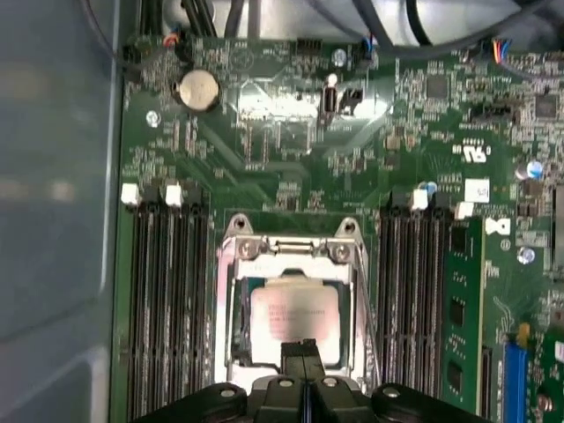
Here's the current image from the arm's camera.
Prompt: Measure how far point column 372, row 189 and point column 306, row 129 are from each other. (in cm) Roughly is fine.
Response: approx. 5 centimeters

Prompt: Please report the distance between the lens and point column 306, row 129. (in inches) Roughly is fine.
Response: approx. 7 inches

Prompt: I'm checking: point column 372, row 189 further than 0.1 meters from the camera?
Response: yes

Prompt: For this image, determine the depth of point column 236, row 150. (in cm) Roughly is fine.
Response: approx. 18 centimeters

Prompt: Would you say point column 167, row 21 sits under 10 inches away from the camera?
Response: yes

